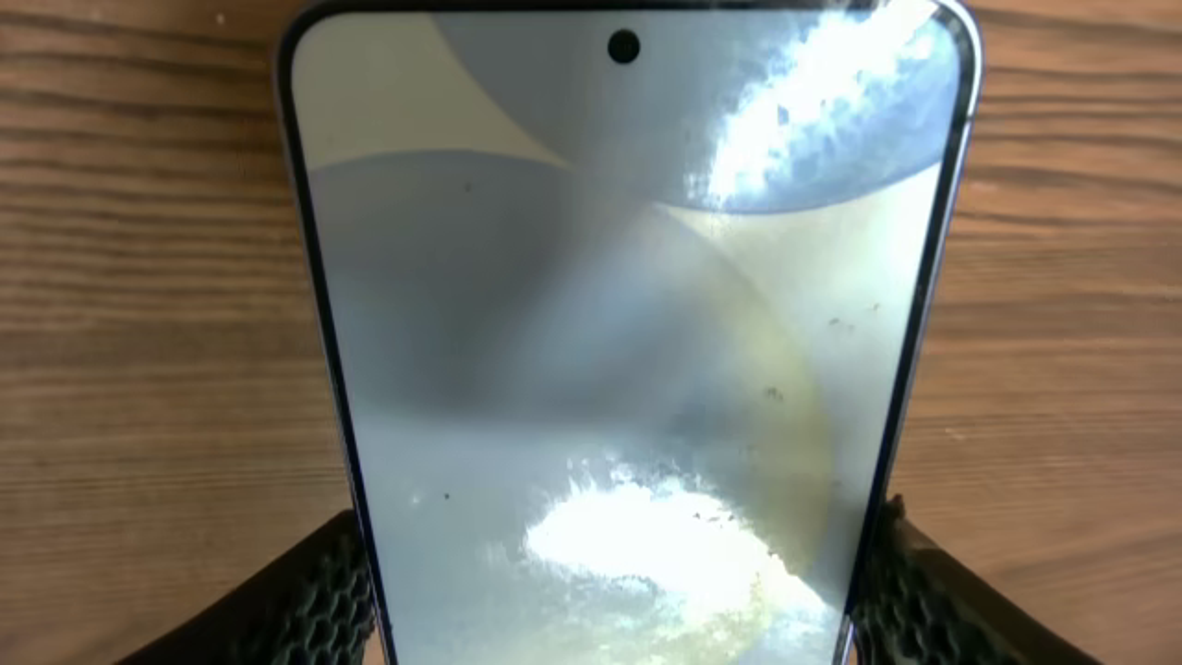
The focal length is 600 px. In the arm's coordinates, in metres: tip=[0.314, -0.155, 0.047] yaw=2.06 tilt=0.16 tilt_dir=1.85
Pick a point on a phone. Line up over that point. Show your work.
Phone: pixel (625, 187)
Where the gripper would land: (586, 546)
Gap right in the picture ≈ 0.005 m
Gap up in the picture ≈ 0.056 m
Picture right, in the arm's axes = (cos(yaw), sin(yaw)) = (cos(2.06), sin(2.06)) = (-0.470, 0.883)
Picture up, in the arm's axes = (-sin(yaw), cos(yaw)) = (-0.883, -0.470)
Move = gap right · picture right + gap up · picture up = 0.005 · (-0.470, 0.883) + 0.056 · (-0.883, -0.470) = (-0.052, -0.022) m
New position = tip + move = (0.314, -0.155) + (-0.052, -0.022) = (0.262, -0.177) m
Length of the move = √((-0.052)² + (-0.022)²) = 0.056 m
Lined up before moving (within 0.02 m)? 0.056 ≥ 0.02, so no
